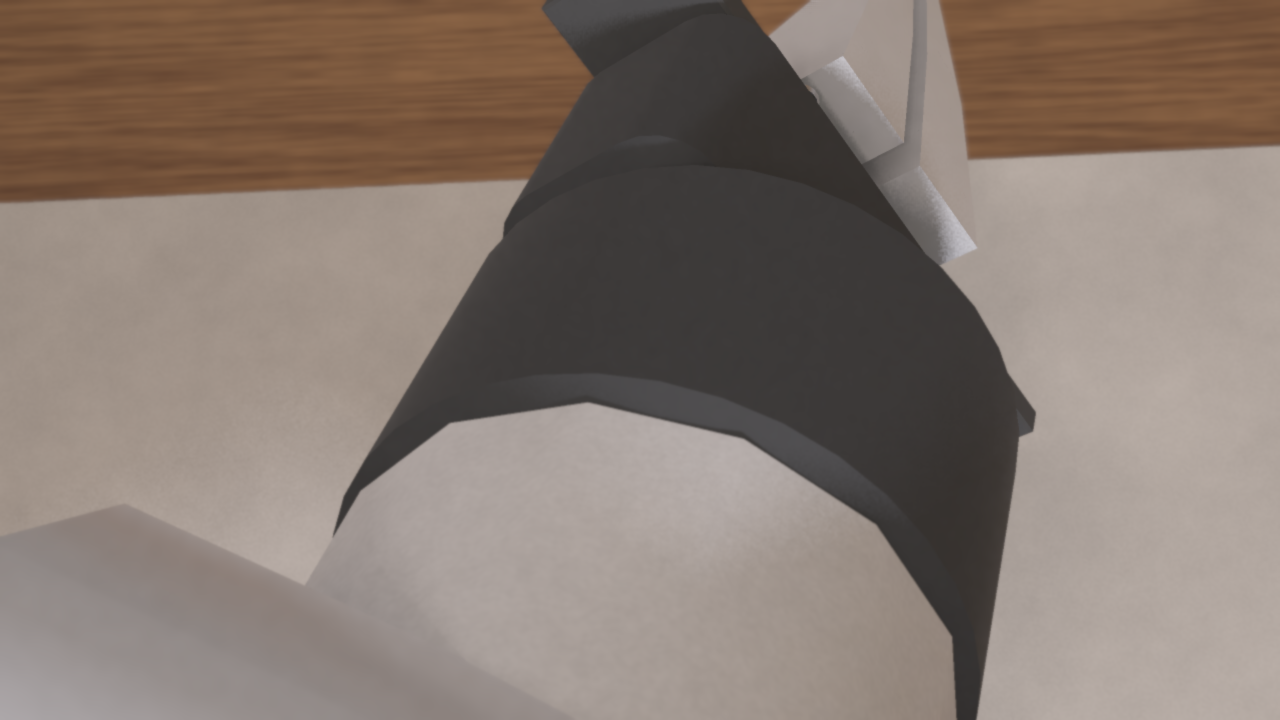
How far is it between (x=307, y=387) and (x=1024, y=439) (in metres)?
0.17

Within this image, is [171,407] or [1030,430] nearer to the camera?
[1030,430]

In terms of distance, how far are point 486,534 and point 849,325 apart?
51mm

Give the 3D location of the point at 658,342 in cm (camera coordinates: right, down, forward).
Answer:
(0.2, -0.2, 18.9)

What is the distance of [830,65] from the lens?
264 mm

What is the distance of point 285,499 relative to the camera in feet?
1.43

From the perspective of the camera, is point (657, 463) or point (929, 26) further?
point (929, 26)

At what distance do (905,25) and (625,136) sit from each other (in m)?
0.09

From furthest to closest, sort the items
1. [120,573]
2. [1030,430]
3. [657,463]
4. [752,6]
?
[752,6]
[1030,430]
[657,463]
[120,573]

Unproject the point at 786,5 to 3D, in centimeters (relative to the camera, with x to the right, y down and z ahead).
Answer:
(13.3, -32.1, 167.0)

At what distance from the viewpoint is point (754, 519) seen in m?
0.17

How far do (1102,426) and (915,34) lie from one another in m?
0.16

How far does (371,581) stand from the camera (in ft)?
0.56

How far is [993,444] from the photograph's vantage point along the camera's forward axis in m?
0.21

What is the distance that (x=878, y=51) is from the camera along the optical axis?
0.919 feet

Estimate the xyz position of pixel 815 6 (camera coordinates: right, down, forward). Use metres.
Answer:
(0.031, -0.062, 0.321)

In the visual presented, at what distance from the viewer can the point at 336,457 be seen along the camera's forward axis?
17.43 inches

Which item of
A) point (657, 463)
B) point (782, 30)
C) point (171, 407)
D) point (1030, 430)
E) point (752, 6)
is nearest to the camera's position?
point (657, 463)

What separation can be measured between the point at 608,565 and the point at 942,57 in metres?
0.17

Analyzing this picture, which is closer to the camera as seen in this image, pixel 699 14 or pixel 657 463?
pixel 657 463

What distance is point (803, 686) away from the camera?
0.16 m

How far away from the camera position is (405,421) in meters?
0.20

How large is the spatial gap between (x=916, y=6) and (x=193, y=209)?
22.7cm
